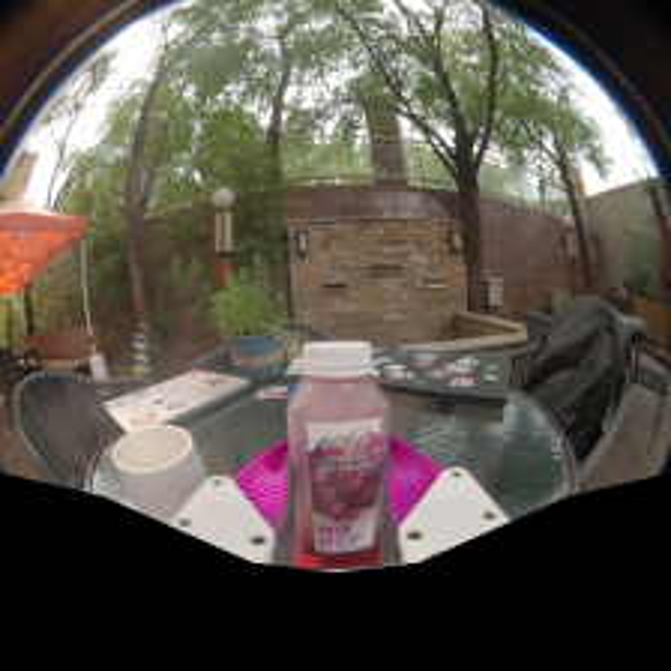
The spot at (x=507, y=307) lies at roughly 3.50m from the camera.
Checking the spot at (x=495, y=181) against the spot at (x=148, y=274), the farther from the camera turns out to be the spot at (x=495, y=181).
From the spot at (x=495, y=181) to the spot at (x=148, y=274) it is 5.27m.
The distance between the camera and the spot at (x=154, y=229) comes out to 2.47m.
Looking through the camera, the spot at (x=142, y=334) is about 2.50m away.
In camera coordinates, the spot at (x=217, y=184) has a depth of 2.44m.
